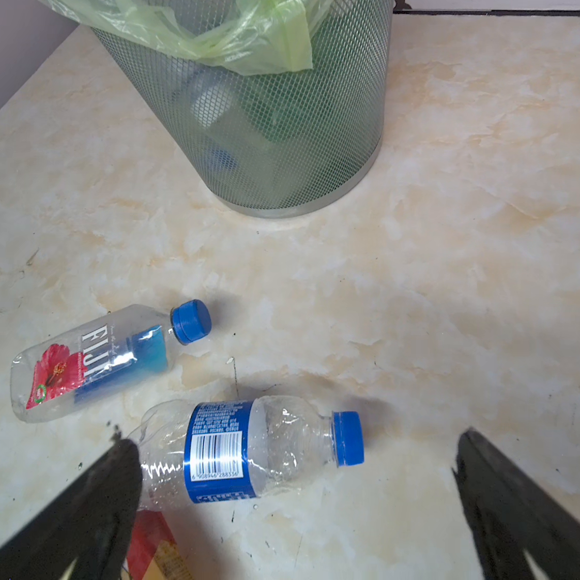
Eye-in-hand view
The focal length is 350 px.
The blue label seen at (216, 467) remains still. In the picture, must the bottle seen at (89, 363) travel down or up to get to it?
down
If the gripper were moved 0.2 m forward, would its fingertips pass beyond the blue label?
Yes.
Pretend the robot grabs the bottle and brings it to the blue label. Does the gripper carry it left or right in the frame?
right
